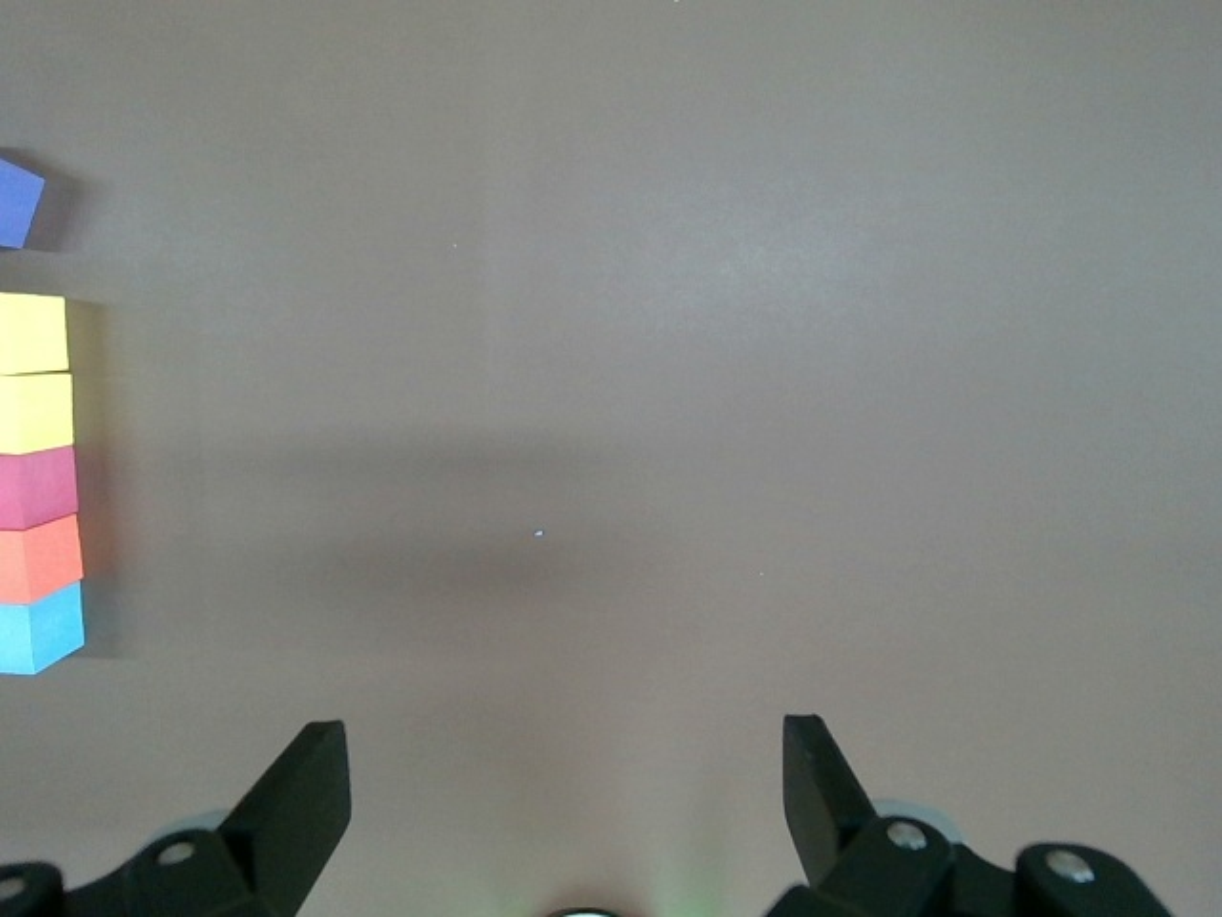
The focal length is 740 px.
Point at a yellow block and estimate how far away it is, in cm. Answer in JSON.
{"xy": [31, 319], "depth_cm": 57.2}
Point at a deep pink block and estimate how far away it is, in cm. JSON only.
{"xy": [35, 478], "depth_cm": 58.4}
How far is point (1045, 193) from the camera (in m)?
0.587
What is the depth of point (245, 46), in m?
0.572
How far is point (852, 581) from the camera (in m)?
0.643
